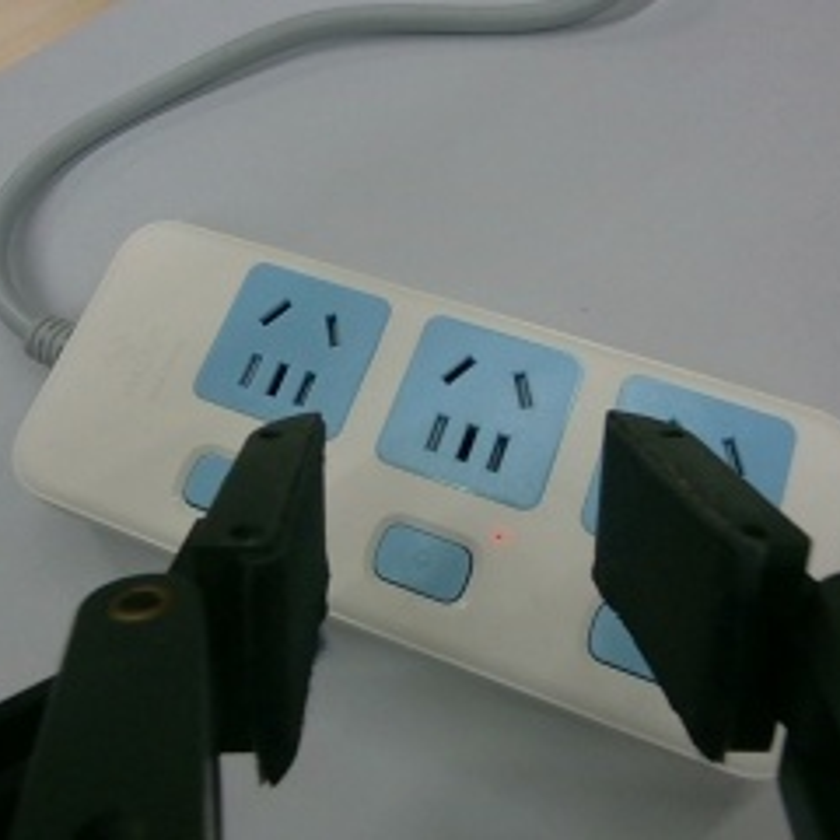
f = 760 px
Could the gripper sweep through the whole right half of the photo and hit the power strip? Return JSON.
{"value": "no"}
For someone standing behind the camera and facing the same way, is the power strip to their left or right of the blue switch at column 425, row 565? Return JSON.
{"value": "left"}
